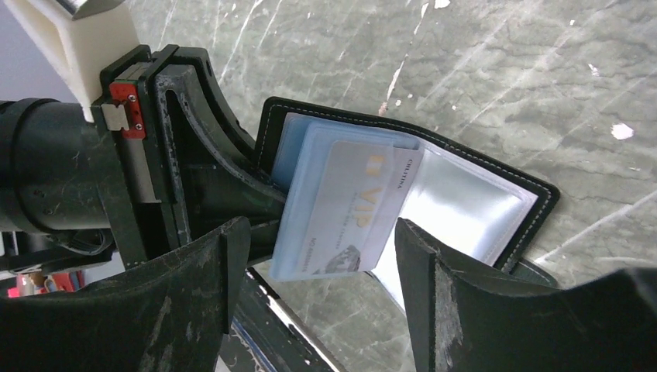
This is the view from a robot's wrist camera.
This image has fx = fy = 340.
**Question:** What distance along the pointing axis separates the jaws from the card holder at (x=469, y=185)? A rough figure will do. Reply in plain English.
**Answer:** Along the tool axis, the card holder at (x=469, y=185) sits beyond the tool tip by 4 centimeters.

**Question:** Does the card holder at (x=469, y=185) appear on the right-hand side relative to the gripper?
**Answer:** Yep

